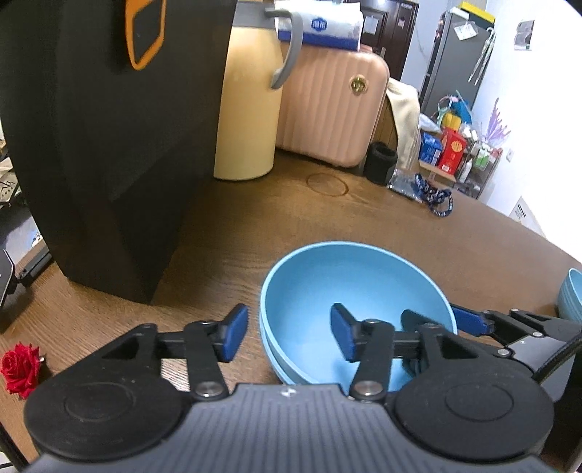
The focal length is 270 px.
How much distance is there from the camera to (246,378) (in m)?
0.228

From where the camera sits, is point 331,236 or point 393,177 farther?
point 393,177

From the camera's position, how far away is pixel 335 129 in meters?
0.487

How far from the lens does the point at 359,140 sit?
48.6 centimetres

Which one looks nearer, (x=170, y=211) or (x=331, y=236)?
(x=170, y=211)

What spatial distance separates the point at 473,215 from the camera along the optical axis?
1.722ft

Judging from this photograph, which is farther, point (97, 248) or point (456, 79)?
point (456, 79)

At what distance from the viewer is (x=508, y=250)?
0.455 meters

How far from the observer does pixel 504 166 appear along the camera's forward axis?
58.70 inches

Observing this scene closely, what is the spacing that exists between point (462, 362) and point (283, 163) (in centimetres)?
51.1

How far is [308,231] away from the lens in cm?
39.2

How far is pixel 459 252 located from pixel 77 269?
565 millimetres

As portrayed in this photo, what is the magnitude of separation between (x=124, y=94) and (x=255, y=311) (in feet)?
0.783

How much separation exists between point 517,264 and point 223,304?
56.7cm

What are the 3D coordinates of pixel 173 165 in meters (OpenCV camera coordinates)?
(-0.126, -0.084, 0.266)

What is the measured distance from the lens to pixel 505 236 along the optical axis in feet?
1.616

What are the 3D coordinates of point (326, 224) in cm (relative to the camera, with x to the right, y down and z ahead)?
(5.5, -2.9, 41.0)

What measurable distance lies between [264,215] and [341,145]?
0.227 m

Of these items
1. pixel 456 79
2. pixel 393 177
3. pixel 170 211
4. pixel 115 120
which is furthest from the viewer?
pixel 456 79

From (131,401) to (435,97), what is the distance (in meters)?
3.300

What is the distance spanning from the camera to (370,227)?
0.422 meters

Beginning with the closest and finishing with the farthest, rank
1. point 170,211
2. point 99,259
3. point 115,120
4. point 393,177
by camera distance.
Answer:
1. point 115,120
2. point 99,259
3. point 170,211
4. point 393,177

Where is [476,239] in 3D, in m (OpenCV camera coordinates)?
(0.374, -0.008, 0.458)
